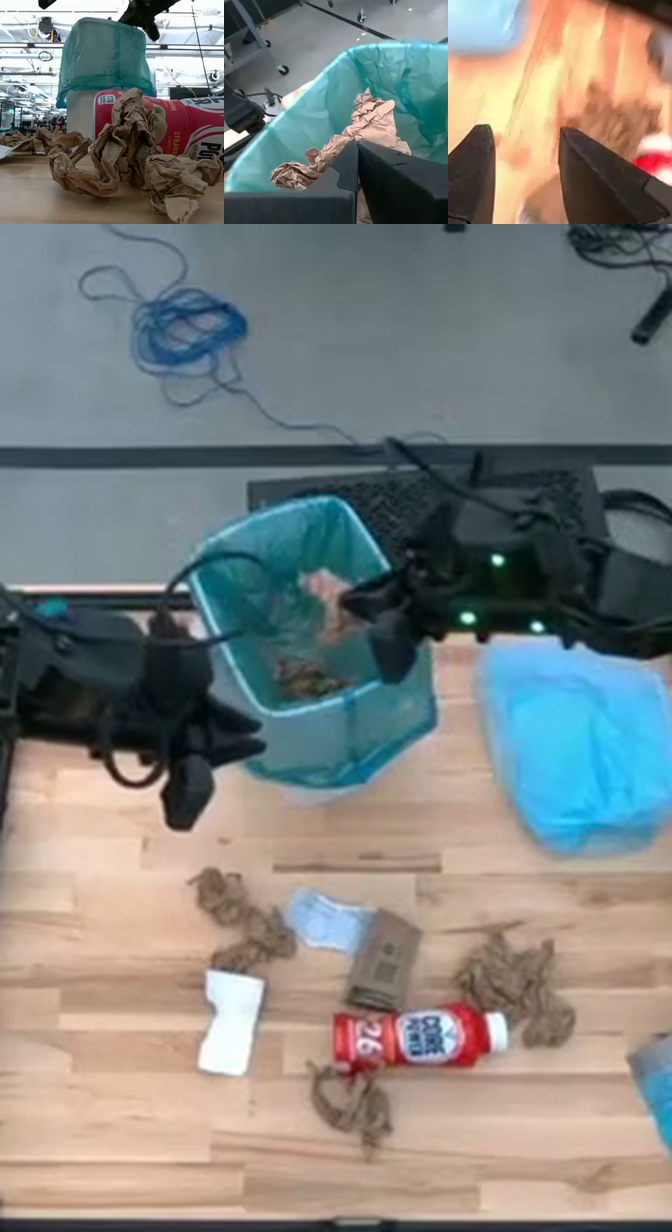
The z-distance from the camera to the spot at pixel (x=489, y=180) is 8.4 centimeters.
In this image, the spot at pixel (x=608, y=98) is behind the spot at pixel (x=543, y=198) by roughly 12.4 centimeters.
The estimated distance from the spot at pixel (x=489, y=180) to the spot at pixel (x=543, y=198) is 36.0 centimeters.
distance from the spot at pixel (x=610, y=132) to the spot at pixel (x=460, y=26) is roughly 23.8 centimeters
